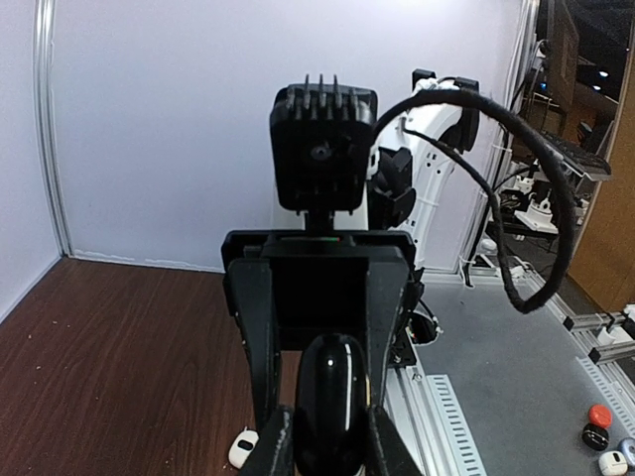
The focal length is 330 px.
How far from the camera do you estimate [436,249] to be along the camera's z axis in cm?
77.8

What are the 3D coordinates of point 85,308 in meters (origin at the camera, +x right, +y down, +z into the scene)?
(-0.458, 0.116, 0.517)

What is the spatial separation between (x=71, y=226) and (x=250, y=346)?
83.3 cm

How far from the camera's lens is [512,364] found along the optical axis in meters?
0.529

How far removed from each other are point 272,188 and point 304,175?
56.7 centimetres

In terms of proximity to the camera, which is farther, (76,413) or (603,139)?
(603,139)

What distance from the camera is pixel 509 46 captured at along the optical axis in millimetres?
545

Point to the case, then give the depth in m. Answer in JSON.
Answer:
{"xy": [332, 397], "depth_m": 0.086}

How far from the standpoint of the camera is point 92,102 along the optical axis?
0.551 meters

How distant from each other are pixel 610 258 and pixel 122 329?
2.981 m

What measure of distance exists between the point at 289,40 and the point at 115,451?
0.711 metres

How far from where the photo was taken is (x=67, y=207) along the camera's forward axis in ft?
2.149

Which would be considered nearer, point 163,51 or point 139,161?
point 163,51

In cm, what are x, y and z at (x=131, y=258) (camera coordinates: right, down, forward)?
(-46.9, 2.5, 71.3)

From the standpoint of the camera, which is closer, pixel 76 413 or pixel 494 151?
pixel 76 413

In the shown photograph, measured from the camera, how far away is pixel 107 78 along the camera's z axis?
1.749 feet

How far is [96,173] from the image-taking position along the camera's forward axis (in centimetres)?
62.4

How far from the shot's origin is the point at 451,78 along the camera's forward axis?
397 mm
